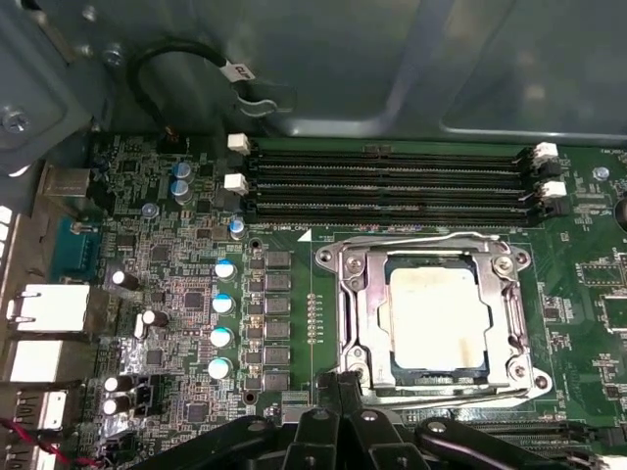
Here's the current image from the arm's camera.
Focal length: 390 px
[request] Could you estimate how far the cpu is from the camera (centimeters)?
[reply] 16.9 cm
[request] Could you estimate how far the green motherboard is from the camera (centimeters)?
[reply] 17.4 cm
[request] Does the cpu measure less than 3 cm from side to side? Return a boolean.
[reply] false
